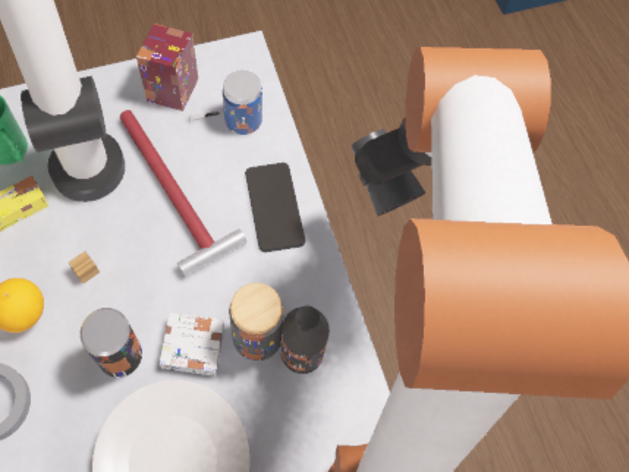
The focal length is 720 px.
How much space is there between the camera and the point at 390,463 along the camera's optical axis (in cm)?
67.0

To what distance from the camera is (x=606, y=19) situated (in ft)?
7.311

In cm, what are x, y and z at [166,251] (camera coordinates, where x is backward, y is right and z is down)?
(-110.9, -23.2, 2.4)

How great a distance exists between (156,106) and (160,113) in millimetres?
18

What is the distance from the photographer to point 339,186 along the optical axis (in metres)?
1.935

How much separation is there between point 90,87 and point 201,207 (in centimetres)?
27.2

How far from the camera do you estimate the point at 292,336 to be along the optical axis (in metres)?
0.935

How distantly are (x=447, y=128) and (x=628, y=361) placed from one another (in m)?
0.254

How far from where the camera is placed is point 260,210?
1.140 metres

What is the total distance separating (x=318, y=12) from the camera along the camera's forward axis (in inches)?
86.13

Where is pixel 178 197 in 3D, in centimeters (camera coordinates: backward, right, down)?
(-112.1, -21.7, -6.2)

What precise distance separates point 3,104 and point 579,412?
1.399m

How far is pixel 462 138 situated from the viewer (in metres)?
0.572

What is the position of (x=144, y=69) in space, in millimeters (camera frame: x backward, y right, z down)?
(-1137, -278, -273)

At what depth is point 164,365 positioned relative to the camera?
1.015 m

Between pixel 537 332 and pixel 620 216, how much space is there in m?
1.680

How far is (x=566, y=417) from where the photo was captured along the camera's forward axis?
67.81 inches
